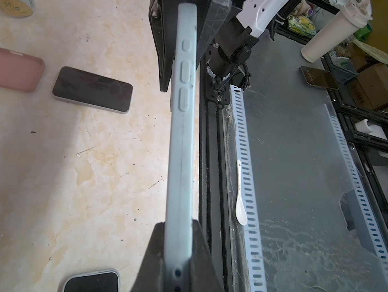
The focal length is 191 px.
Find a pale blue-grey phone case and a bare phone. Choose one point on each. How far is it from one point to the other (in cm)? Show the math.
Pale blue-grey phone case: at (183, 139), depth ≈ 8.1 cm
Bare phone: at (91, 89), depth ≈ 39.3 cm
Offset in the image plane ≈ 18.7 cm
Depth offset = 39.3 - 8.1 = 31.2 cm
Total distance = sqrt(offset in the image plane^2 + depth offset^2) = sqrt(18.7^2 + 31.2^2) = 36.4 cm
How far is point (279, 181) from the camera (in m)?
0.45
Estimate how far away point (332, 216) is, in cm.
45.9
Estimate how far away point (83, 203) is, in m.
0.31
